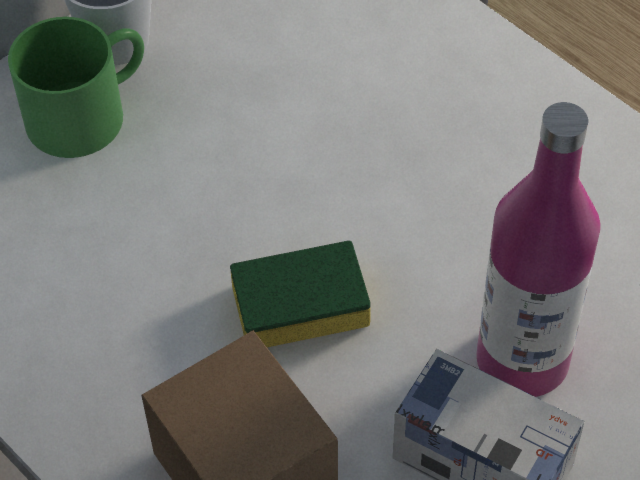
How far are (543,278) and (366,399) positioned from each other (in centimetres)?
21.1

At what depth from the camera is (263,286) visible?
50.31 inches

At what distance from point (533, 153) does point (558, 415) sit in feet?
1.03

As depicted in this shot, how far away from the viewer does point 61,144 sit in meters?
1.39

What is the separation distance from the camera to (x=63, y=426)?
1243 mm

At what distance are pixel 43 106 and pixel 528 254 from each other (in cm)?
47.3

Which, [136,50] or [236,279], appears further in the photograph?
[136,50]

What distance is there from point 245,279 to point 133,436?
157mm

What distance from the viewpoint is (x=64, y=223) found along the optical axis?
4.459ft

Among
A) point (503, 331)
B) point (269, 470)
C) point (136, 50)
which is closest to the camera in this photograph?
point (269, 470)

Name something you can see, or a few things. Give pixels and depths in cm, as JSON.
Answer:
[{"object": "box", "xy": [481, 427], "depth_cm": 115.4}, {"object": "mug", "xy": [66, 67], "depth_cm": 143.0}]

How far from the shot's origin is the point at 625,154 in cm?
139.5

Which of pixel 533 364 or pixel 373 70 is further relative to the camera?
pixel 373 70

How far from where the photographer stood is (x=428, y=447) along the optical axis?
1.18 meters

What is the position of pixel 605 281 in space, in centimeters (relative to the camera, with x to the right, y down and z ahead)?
(24.0, 3.5, 131.6)

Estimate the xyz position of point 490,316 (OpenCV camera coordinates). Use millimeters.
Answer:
(130, 58, 1194)

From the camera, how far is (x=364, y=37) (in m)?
1.48

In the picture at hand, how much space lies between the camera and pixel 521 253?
110.3cm
